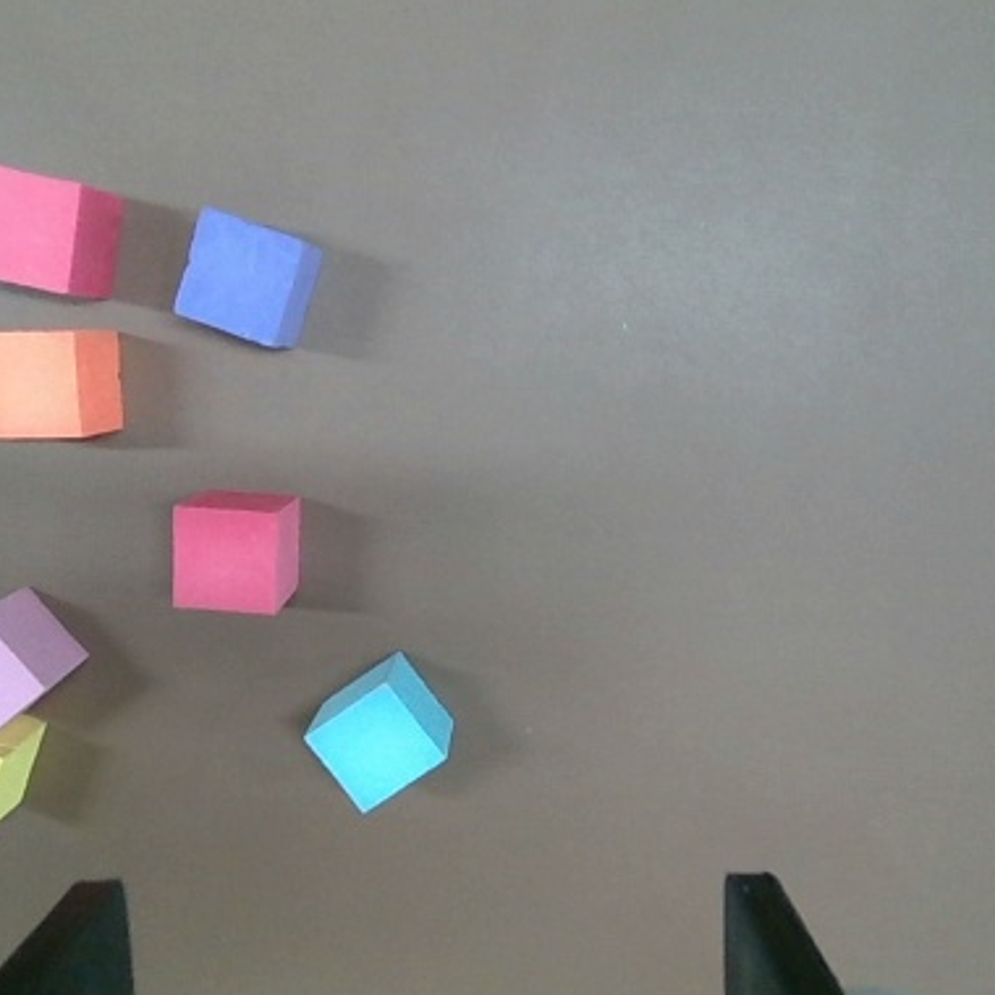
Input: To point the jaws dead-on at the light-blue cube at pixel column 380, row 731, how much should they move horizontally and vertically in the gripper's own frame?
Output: 0.052 m left; 0.112 m down.
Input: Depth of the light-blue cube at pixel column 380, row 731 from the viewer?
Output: Roughly 0.588 m.
